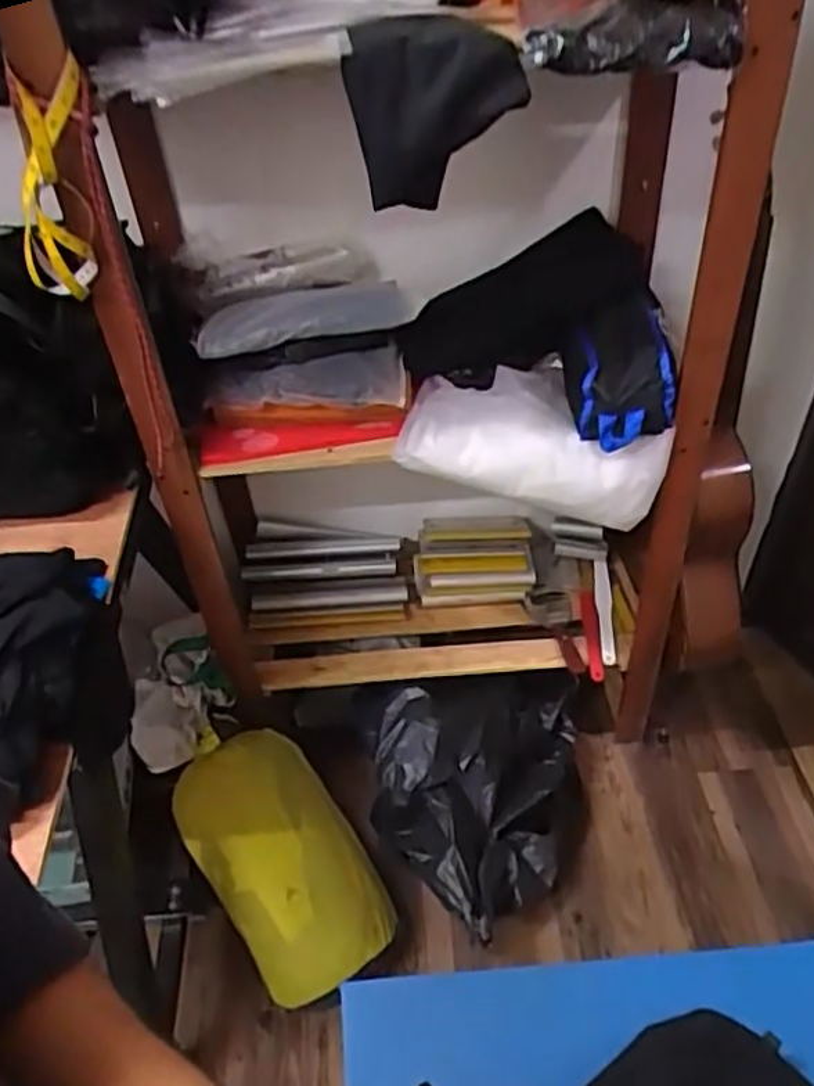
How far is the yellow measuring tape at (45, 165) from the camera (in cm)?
86.7
